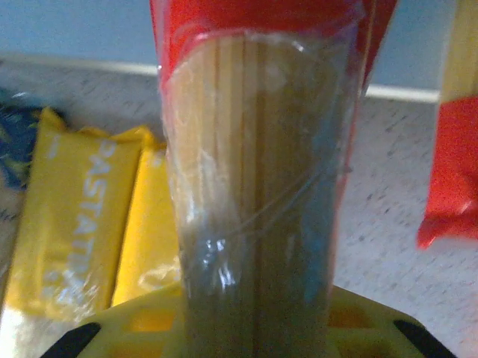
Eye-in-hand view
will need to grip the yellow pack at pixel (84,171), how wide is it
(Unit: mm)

Close to 82 millimeters.

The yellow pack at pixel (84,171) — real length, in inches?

close to 6 inches

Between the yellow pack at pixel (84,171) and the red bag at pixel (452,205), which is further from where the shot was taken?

That would be the yellow pack.

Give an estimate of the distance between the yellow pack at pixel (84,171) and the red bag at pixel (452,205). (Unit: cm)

Best guess: 23 centimeters.

